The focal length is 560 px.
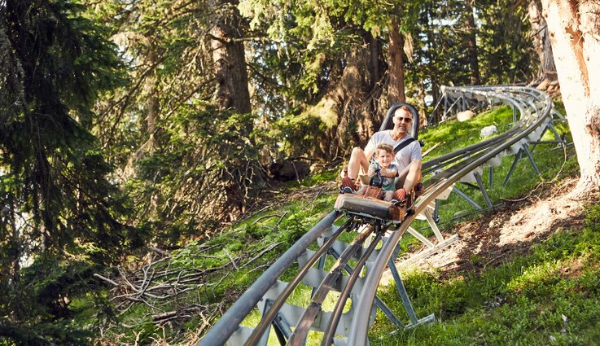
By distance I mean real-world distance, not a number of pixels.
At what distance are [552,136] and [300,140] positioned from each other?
25.3 feet

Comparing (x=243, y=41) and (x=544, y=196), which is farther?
(x=243, y=41)

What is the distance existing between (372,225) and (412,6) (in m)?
7.98

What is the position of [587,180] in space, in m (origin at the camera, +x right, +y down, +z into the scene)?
(3.66, 0.09, 7.07)

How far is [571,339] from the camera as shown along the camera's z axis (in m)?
4.21

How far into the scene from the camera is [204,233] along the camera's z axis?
46.3 feet

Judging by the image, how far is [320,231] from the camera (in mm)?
5384

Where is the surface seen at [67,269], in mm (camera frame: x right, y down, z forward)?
(-3188, 1320, 7636)

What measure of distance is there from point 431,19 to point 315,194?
12.6 metres

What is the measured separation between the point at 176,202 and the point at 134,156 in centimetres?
231

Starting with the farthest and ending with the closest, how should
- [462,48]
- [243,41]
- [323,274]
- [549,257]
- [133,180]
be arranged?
1. [462,48]
2. [243,41]
3. [133,180]
4. [549,257]
5. [323,274]

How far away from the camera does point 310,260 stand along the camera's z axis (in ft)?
16.0

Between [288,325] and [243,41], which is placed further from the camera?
[243,41]

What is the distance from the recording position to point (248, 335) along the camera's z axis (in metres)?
3.45

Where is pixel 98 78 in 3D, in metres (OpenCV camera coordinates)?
(-2.50, -1.17, 6.89)

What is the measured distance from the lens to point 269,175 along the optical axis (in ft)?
56.0

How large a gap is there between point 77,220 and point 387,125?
462 cm

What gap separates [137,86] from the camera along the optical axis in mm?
15805

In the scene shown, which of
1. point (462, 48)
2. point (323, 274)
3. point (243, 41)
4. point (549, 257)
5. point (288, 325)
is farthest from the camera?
point (462, 48)

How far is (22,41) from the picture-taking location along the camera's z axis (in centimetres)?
635

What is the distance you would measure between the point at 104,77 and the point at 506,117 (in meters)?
13.9

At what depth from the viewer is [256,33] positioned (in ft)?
55.0
